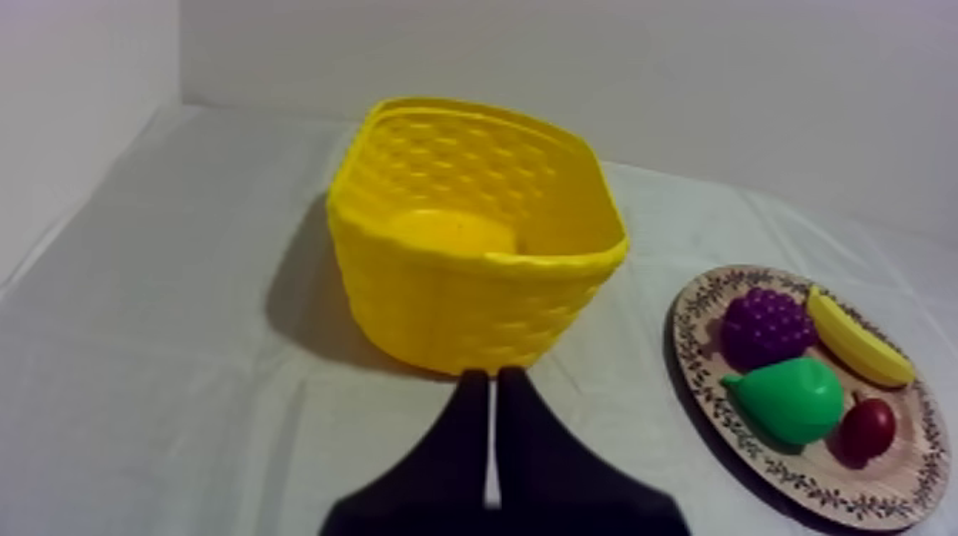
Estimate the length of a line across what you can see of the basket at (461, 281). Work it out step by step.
True size ≈ 17.1 cm
Edge pixels: (329, 193), (599, 284)
Size in the image = √((599 − 329)² + (284 − 193)²) = 285 px
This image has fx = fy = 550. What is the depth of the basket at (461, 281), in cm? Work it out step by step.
Depth = focal length × true size / size in the image = 550 × 17.1 / 285 = 33.0 cm
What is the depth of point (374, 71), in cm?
63.8
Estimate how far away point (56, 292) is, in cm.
34.7
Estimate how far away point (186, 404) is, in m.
0.309
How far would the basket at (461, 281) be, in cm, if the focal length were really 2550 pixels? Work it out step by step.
Depth = focal length × true size / size in the image = 2550 × 17.1 / 285 = 153.0 cm
